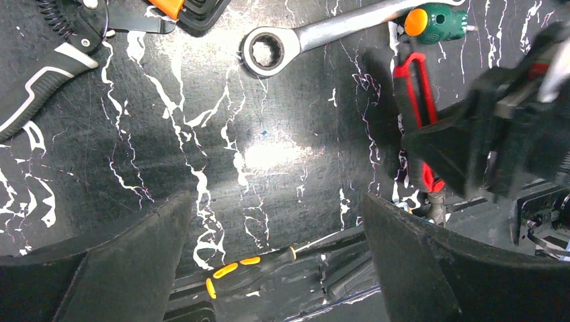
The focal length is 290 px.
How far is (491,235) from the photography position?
1.263 feet

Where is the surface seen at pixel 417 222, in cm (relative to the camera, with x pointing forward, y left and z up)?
(10.0, -4.7, -2.0)

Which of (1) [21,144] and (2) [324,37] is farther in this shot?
(2) [324,37]

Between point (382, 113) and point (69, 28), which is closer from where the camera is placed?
point (69, 28)

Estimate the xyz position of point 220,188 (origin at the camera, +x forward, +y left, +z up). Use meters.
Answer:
(0.240, 0.049, -0.020)

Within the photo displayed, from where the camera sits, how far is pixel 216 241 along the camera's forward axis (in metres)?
0.248

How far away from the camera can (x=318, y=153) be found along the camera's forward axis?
0.869 feet

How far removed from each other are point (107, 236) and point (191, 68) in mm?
158

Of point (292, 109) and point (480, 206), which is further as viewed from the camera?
point (480, 206)

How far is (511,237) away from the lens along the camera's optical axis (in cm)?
40.3

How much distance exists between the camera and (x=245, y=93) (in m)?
0.230

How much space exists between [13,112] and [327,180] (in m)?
0.233

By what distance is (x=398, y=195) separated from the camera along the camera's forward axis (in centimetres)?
31.0

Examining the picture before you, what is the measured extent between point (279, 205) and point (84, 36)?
0.189m

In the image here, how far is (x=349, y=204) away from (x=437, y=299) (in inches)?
8.32

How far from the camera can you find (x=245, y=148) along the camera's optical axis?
0.788 feet

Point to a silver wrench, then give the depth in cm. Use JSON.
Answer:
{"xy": [268, 51], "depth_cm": 23.0}

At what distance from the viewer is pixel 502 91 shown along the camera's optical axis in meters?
0.154
